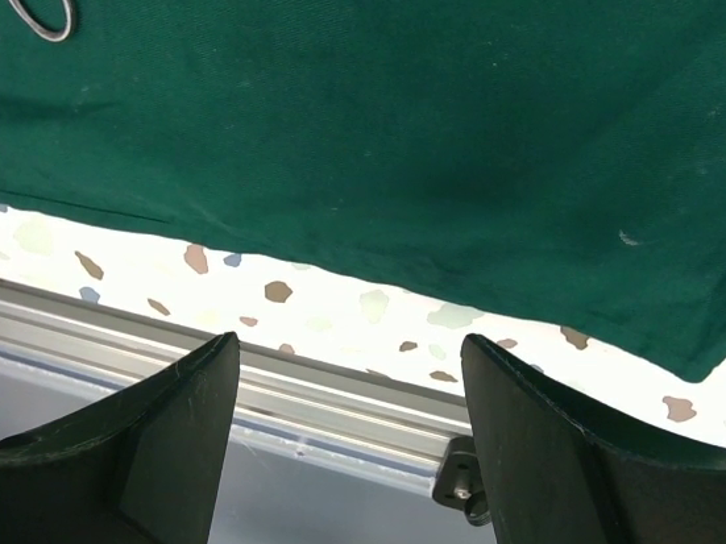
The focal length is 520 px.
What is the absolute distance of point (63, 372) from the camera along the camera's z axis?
1.135 ft

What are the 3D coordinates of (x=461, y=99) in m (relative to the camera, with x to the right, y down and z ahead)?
(0.028, -0.050, 0.150)

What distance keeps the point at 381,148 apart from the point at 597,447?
0.391ft

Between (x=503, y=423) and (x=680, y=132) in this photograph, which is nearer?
(x=503, y=423)

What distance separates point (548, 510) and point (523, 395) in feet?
0.066

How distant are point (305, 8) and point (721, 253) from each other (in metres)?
0.142

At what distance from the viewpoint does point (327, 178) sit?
17.9cm

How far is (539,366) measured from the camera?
0.227 meters

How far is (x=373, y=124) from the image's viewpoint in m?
0.161

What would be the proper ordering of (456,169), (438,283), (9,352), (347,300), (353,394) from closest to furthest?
1. (456,169)
2. (438,283)
3. (347,300)
4. (353,394)
5. (9,352)

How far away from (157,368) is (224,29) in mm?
219

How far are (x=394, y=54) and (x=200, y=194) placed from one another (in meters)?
0.092

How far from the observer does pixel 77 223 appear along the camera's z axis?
0.766 feet

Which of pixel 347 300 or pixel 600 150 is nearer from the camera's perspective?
pixel 600 150

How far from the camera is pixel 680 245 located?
0.160 m

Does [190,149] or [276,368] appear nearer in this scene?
[190,149]

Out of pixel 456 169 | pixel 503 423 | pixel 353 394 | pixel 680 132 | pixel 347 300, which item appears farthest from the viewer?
pixel 353 394

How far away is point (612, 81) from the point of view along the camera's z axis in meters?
0.136

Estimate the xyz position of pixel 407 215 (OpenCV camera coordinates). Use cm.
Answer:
(1.5, -2.0, 18.1)

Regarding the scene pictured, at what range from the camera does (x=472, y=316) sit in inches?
8.46

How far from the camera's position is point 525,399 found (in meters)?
0.094

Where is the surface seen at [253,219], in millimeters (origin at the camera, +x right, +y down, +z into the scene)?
(-42, -20, 197)

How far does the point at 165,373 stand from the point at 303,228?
3.87 inches
